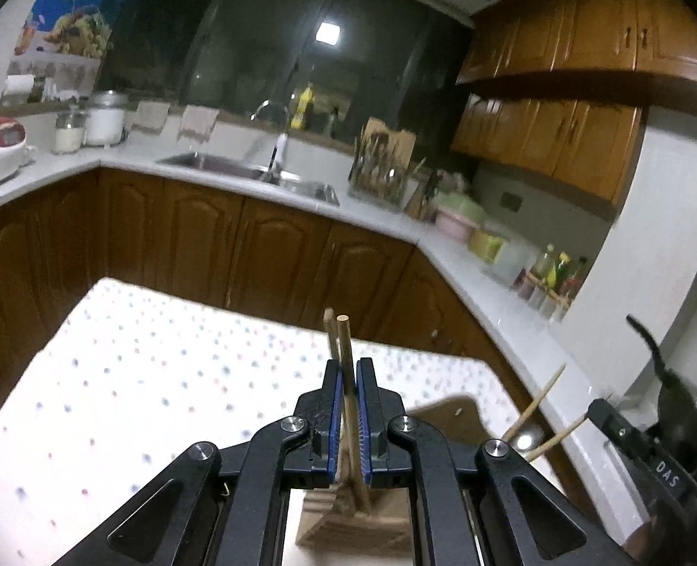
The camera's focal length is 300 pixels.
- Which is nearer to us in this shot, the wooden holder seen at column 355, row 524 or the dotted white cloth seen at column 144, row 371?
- the wooden holder
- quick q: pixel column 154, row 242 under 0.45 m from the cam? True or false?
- false
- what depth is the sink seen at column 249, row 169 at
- 1.354 m
